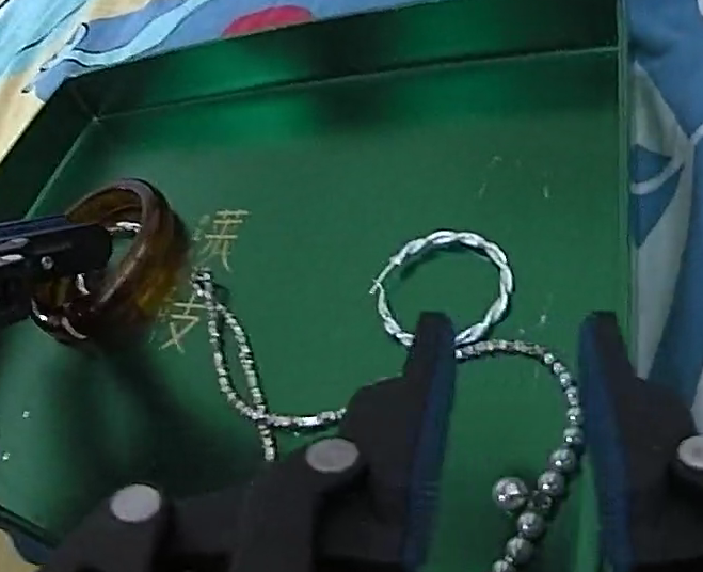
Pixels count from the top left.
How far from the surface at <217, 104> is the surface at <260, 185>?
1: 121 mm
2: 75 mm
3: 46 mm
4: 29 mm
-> 2: 75 mm
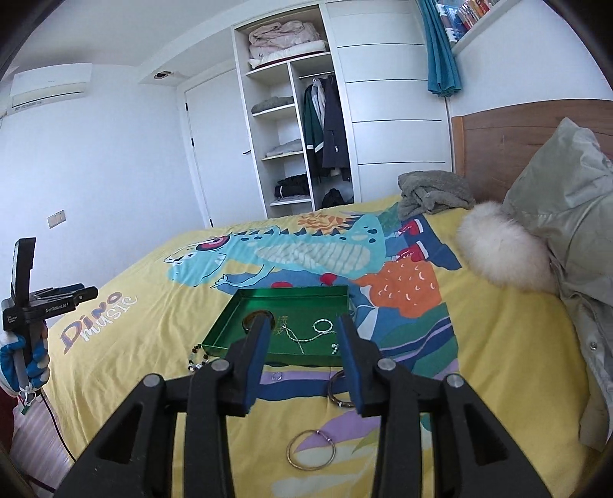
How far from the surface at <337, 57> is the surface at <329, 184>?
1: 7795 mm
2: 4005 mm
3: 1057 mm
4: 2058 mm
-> 3: 1057 mm
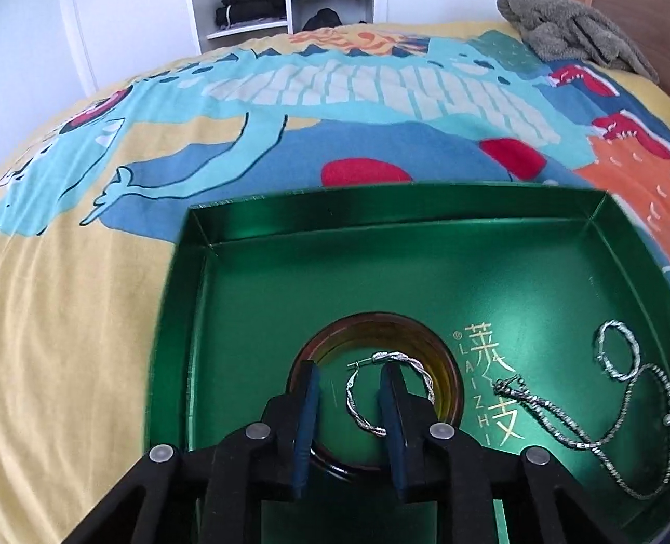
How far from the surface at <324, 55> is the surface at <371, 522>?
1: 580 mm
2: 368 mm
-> 1: 580 mm
